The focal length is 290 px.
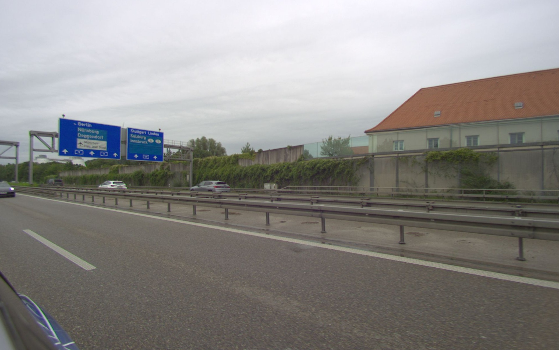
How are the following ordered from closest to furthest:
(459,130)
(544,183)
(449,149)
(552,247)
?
(552,247), (544,183), (449,149), (459,130)

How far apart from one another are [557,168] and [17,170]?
2756 inches

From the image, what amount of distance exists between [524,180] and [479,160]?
299 cm

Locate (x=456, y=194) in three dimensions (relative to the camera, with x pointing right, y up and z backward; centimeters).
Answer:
(1390, -150, -2225)

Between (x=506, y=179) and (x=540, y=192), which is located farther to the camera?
(x=506, y=179)

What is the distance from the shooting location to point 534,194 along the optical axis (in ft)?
64.2

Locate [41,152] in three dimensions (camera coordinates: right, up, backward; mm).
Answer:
(-34602, 3027, -42952)

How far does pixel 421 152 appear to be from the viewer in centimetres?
2573

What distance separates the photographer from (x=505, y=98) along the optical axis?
2742 cm

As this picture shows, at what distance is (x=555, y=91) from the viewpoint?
25.7m

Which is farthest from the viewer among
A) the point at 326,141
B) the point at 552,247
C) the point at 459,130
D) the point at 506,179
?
the point at 326,141

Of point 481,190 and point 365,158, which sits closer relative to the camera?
point 481,190

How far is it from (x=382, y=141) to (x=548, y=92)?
47.1 feet

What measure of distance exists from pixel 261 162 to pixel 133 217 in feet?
109

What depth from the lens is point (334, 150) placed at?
42850 millimetres

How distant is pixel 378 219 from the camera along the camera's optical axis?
247 inches

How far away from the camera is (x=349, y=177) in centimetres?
3020

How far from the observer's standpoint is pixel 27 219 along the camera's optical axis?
1110 cm

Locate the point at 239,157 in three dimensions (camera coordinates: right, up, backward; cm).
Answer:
(-624, 279, -5039)

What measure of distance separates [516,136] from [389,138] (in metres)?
10.4

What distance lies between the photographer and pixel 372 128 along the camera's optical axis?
32.2 m

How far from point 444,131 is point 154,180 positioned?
6461cm

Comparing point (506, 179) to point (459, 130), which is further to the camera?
point (459, 130)
